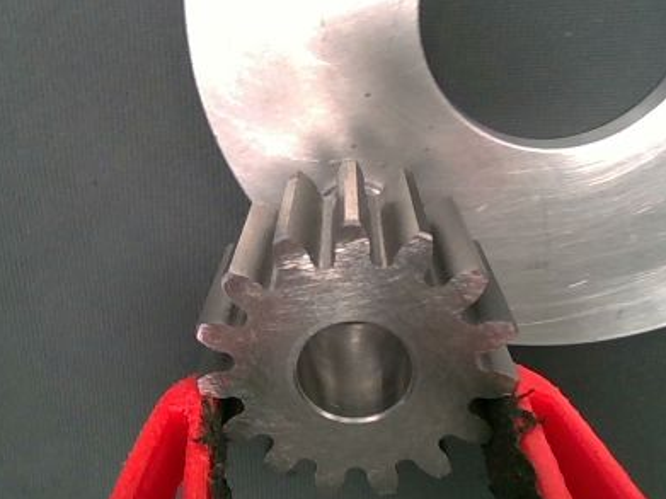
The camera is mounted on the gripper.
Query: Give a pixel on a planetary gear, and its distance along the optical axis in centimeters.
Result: (356, 351), 9.1cm
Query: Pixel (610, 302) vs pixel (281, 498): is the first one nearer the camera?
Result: yes
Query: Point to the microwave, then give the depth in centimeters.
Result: The camera can't see the microwave from here.
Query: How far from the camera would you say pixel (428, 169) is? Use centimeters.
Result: around 12.9cm
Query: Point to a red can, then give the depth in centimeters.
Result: I don't see the red can anywhere in the frame.
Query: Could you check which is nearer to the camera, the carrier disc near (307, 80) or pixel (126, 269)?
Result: the carrier disc near (307, 80)
